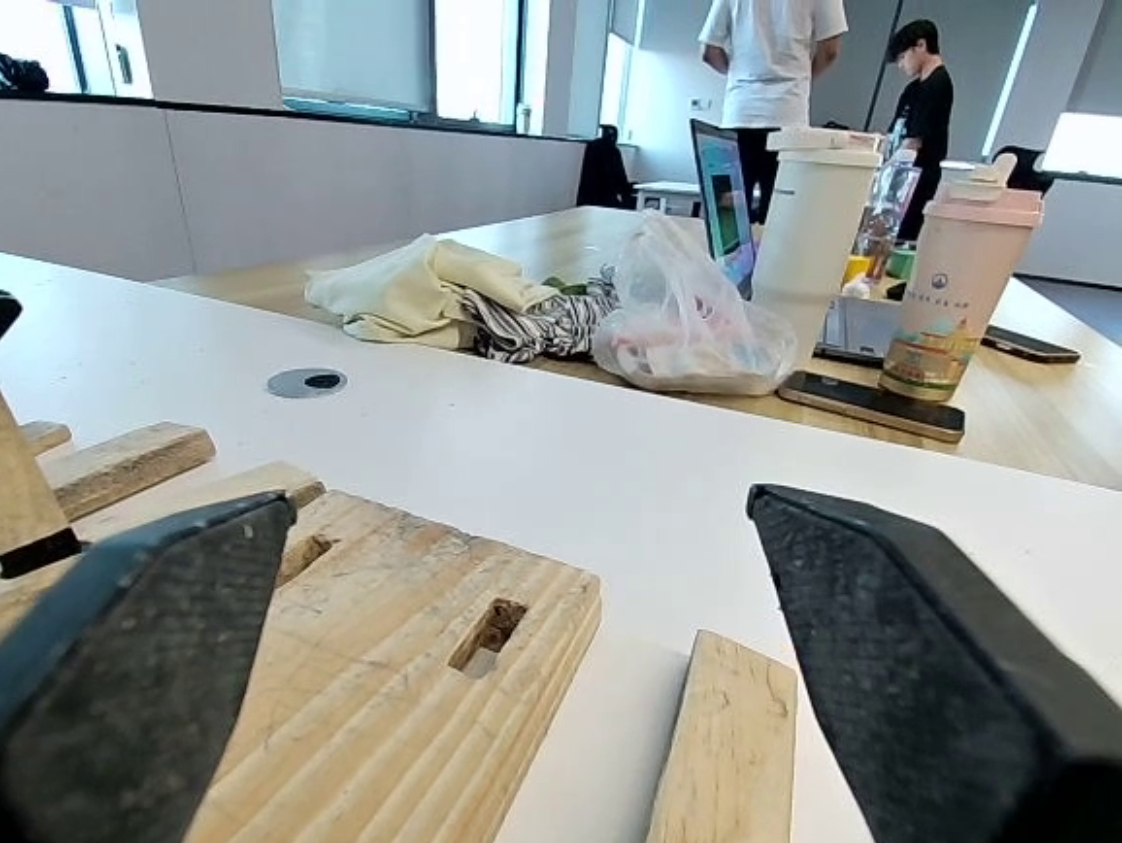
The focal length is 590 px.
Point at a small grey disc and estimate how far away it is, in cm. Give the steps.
Position in the image: (296, 383)
Edge pixels: (268, 382), (346, 382)
Apparent size = 346 − 268 = 78 px
Physical size ≈ 5.9 cm
Depth = focal length × physical size ÷ apparent size = 590 × 5.9 ÷ 78 = 44.6 cm
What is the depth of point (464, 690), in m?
0.174
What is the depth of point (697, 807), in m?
0.154
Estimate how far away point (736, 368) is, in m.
0.496
